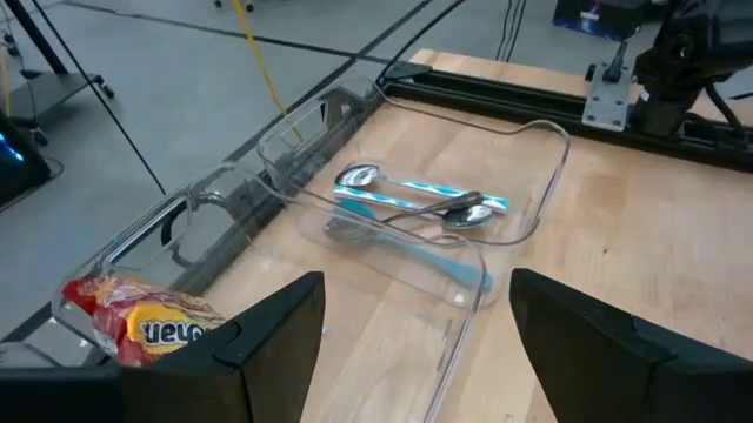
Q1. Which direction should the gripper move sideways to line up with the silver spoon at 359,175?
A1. Left

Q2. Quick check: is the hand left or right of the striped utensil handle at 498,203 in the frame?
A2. Left

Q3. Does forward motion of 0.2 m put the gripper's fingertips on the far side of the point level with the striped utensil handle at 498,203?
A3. No

